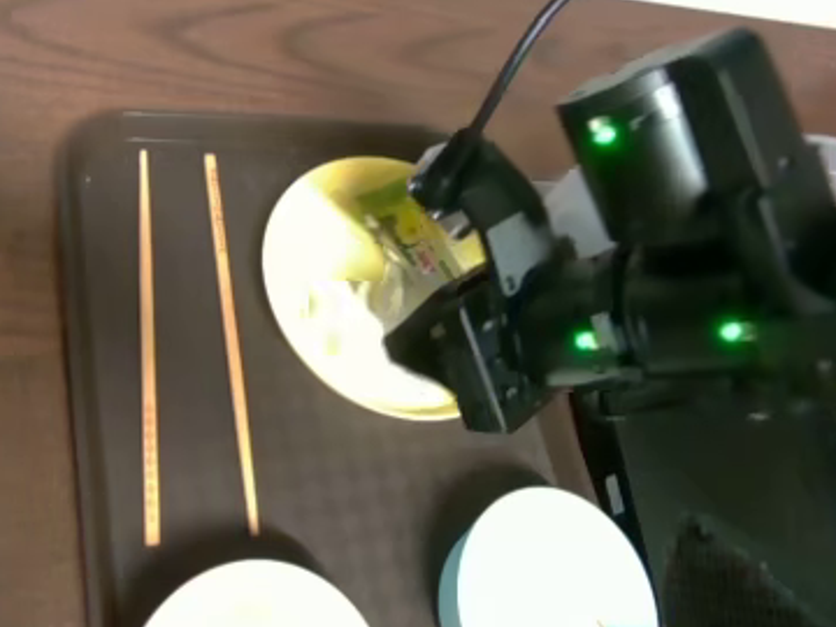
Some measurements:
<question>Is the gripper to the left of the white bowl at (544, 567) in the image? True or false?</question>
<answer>true</answer>
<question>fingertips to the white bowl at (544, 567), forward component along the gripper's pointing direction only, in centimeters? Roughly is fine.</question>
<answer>24 cm</answer>
